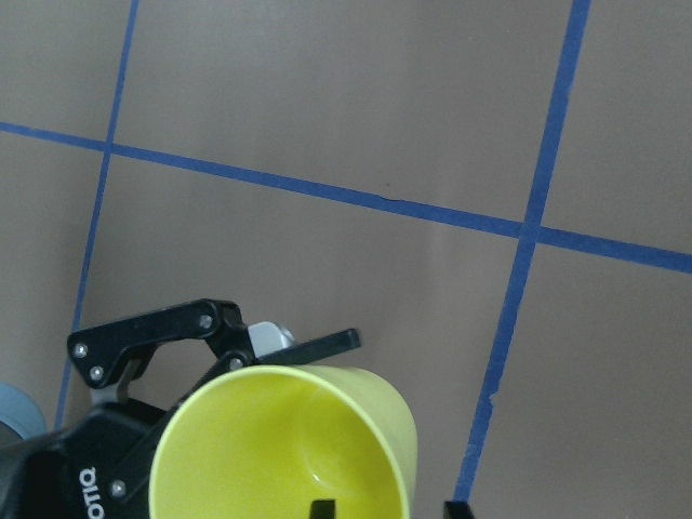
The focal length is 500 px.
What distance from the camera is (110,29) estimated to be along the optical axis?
49.6 cm

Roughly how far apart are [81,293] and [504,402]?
420 mm

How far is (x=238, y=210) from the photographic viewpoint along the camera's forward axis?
41.1cm

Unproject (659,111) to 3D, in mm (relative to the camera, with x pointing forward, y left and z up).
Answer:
(273, -172, 80)

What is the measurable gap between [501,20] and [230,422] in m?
0.287

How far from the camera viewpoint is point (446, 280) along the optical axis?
32.6 centimetres

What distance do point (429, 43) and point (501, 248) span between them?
0.147 m

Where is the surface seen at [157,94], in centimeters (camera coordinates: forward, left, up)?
(46.1, 17.4, 15.1)

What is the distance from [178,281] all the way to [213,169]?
0.104 m

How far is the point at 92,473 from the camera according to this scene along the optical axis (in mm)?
175

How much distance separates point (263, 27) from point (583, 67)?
0.247 metres

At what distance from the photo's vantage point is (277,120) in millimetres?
395

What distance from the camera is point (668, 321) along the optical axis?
0.268 meters

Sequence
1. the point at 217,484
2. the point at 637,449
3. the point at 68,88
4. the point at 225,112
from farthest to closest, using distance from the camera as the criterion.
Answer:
the point at 68,88 > the point at 225,112 > the point at 637,449 > the point at 217,484

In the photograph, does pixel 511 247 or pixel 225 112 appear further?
pixel 225 112

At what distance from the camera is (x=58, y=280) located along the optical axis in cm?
52.5

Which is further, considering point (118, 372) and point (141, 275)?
point (141, 275)

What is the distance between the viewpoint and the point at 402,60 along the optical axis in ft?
1.133

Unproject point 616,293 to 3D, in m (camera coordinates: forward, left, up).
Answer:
(0.280, -0.152, -0.020)

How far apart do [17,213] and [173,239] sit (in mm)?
250

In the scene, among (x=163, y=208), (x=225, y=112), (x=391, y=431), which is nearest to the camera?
(x=391, y=431)

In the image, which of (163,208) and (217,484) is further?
(163,208)

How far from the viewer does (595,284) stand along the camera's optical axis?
285 millimetres
